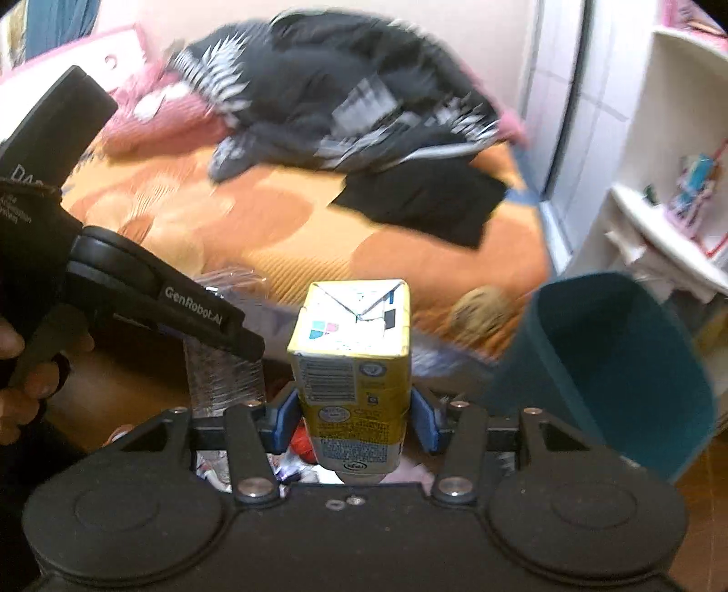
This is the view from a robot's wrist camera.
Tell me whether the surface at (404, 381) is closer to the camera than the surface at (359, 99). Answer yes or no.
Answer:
Yes.
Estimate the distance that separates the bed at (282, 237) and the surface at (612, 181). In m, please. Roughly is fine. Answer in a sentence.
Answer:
Measured in 3D, the distance from the bed at (282, 237) to the surface at (612, 181) is 0.72 metres.
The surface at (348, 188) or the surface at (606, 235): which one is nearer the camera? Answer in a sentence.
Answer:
Comparing how far the surface at (348, 188) and the surface at (606, 235) are from the camera, the nearer is the surface at (348, 188).
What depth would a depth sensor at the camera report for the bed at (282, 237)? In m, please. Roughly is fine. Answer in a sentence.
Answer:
By my estimate, the bed at (282, 237) is 0.44 metres from the camera.
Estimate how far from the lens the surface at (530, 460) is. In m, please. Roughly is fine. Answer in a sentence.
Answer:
The surface at (530, 460) has a depth from the camera of 0.06 metres.
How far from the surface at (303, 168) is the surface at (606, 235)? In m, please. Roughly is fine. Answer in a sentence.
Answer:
Going straight from the surface at (606, 235) to the surface at (303, 168) covers 0.70 metres.
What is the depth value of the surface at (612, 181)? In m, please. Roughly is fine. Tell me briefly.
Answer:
The surface at (612, 181) is at a depth of 0.57 metres.
